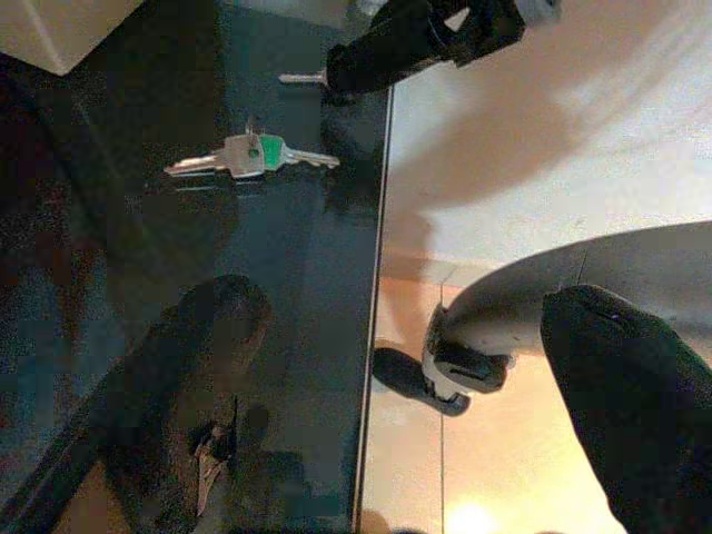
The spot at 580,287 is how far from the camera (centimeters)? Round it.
9
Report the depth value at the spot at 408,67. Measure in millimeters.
227
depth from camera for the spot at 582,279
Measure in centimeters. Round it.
34
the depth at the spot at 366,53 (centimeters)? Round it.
24
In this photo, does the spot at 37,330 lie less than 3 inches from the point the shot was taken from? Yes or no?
no
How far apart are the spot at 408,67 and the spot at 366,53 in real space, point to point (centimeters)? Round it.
3
